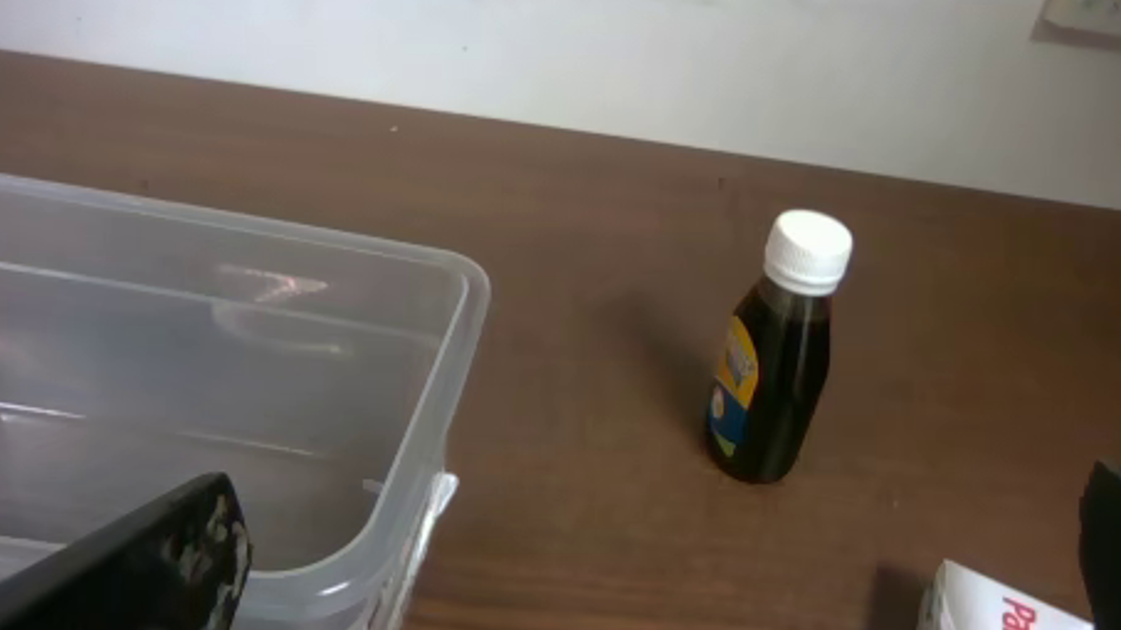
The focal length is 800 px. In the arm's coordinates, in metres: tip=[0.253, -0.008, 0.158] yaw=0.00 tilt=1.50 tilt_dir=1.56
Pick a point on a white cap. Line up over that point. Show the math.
White cap: at (808, 253)
Going straight down, the gripper lands: below the picture
Offset right in the picture ≈ 0.073 m
Offset up in the picture ≈ 0.185 m
Picture right, in the arm's axes = (cos(yaw), sin(yaw)) = (cos(0.00), sin(0.00)) = (1.000, 0.000)
Picture up, in the arm's axes = (-sin(yaw), cos(yaw)) = (0.000, 1.000)
Move = offset right * picture right + offset up * picture up = 0.073 * (1.000, 0.000) + 0.185 * (0.000, 1.000) = (0.073, 0.185) m
Goal = tip + move = (0.253, -0.008) + (0.073, 0.185) = (0.326, 0.177) m
Length of the move = sqrt(0.073^2 + 0.185^2) = 0.199 m
Lined up before the move (within 0.02 m)? 0.199 >= 0.02, so no
